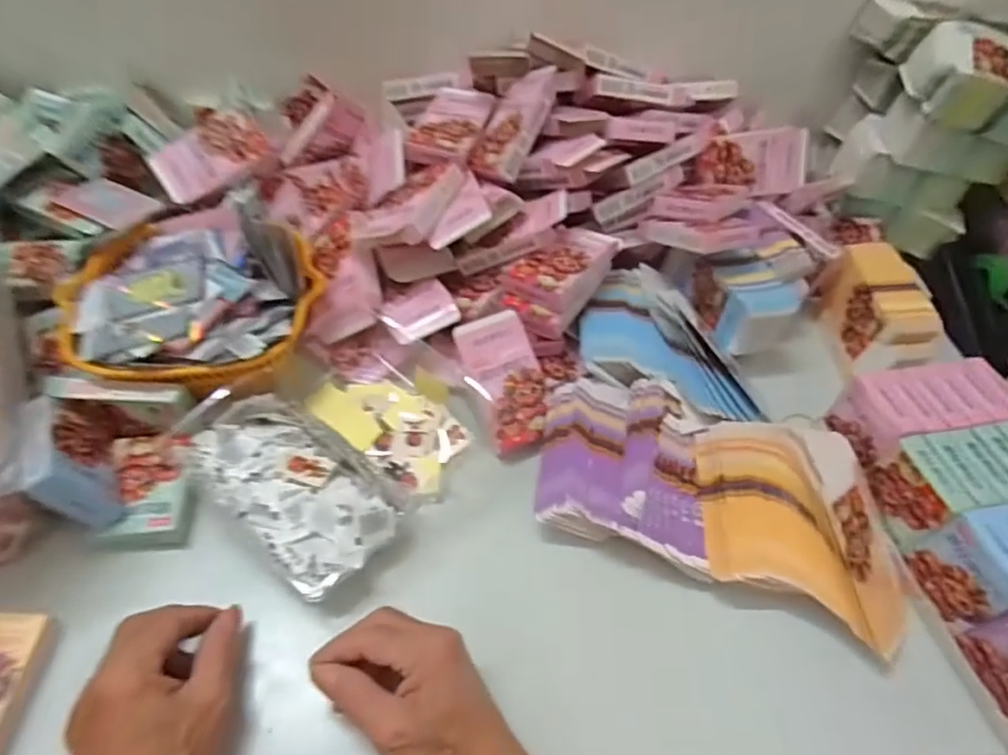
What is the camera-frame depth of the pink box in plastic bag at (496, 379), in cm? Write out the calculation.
Opposite edges: (483, 317), (527, 449)
Real size parallel to the image plane ≈ 12.6 cm
Size in pixels = sqrt((527 - 483)^2 + (449 - 317)^2) = 139 px
Focal length ≈ 610 px
Depth = focal length * real size / size in pixels = 610 * 12.6 / 139 = 55.3 cm
